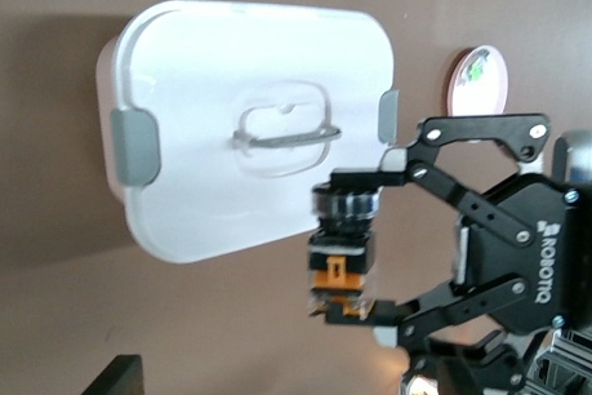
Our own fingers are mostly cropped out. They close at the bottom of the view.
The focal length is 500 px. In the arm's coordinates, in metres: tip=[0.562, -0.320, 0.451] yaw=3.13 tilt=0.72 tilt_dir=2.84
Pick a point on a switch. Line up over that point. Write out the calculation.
Switch: pixel (342, 269)
Where the gripper would land: (20, 167)
Error right in the image ≈ 0.064 m
Error up in the image ≈ 0.007 m, after correcting for the viewing angle (in raw pixels, the point is below the landing spot)
Image right, in the arm's axes = (cos(yaw), sin(yaw)) = (cos(3.13), sin(3.13)) = (-1.000, 0.012)
Image up, in the arm's axes = (-sin(yaw), cos(yaw)) = (-0.012, -1.000)
Move = error right × image right + error up × image up = 0.064 × (-1.000, 0.012) + 0.007 × (-0.012, -1.000) = (-0.064, -0.006) m
Target = tip + move = (0.562, -0.320) + (-0.064, -0.006) = (0.498, -0.326) m
Length of the move = √((-0.064)² + (-0.006)²) = 0.064 m
Lined up already (within 0.02 m)? 0.064 ≥ 0.02, so no
